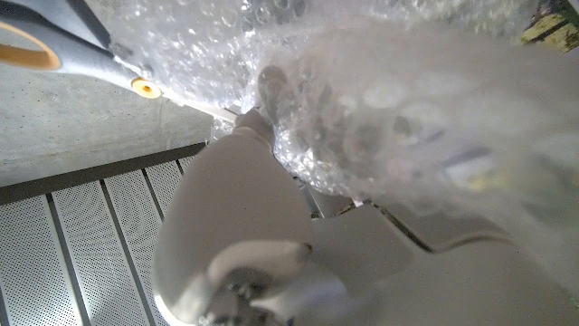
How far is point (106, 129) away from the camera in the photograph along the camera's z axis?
968 millimetres

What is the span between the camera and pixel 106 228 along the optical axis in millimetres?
1062

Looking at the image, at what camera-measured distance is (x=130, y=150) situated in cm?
118.2

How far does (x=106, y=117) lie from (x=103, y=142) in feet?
0.615

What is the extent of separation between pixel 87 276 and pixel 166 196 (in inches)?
18.53

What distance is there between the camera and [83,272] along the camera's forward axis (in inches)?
37.79

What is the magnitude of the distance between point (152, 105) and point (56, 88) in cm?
32.1

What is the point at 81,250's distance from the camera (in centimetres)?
98.7

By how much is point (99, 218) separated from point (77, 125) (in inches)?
18.32

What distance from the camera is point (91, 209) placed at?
106.6 centimetres

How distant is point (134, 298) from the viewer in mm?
1002

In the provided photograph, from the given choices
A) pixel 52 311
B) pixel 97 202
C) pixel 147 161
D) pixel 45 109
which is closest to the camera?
pixel 45 109

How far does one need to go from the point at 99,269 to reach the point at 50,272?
0.174 m

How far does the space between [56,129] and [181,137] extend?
0.559 m

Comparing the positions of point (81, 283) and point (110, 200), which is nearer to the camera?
point (81, 283)

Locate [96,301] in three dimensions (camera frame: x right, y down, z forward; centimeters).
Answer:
(-87.9, 57.0, 93.8)

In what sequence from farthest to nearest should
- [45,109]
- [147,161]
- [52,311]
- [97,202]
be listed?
1. [147,161]
2. [97,202]
3. [52,311]
4. [45,109]

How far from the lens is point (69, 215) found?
1018 mm

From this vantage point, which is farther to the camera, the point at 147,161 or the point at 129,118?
the point at 147,161

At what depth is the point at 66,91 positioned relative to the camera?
73.5cm

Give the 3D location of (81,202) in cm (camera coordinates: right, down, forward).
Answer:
(-106.9, 16.7, 105.9)

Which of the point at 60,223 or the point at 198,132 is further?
the point at 198,132

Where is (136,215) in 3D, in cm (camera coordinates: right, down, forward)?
(-84.6, 25.1, 114.4)
